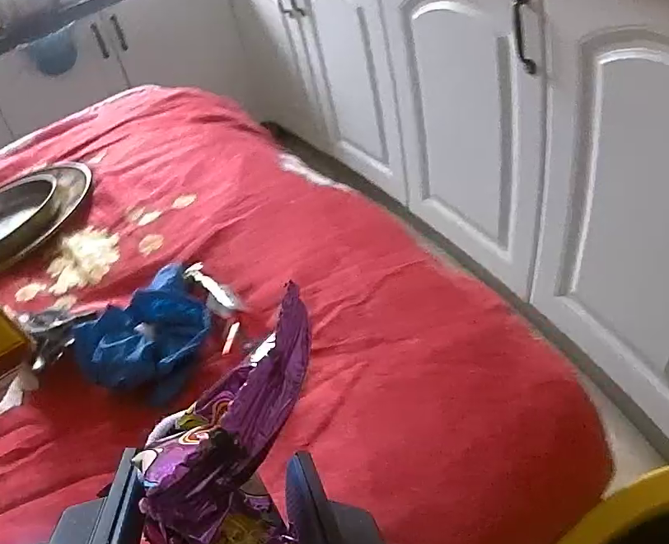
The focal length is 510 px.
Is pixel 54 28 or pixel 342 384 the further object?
pixel 54 28

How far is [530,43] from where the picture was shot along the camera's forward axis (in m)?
0.617

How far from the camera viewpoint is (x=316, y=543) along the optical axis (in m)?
0.082

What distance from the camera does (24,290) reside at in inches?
12.02

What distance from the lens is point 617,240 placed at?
0.633 m

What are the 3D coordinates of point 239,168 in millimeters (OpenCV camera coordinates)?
(-70, -79, 375)

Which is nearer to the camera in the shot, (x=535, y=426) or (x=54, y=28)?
(x=535, y=426)

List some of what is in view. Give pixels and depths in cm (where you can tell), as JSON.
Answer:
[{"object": "shiny purple wrapper", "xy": [230, 460]}, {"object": "crumpled blue bag", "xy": [139, 336], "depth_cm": 22.3}]

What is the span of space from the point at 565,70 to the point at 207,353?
60.5 cm

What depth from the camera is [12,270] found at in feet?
1.076

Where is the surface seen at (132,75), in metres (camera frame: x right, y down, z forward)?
(-0.598, -0.641, 1.423)

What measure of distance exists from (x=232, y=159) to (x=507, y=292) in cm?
72.5

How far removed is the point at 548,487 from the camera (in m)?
0.186

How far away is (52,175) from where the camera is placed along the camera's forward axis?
431 mm

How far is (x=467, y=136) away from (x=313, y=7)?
0.539 metres

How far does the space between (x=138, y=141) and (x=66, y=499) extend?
37.0 cm

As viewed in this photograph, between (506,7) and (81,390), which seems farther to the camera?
(506,7)

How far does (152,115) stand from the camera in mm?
524
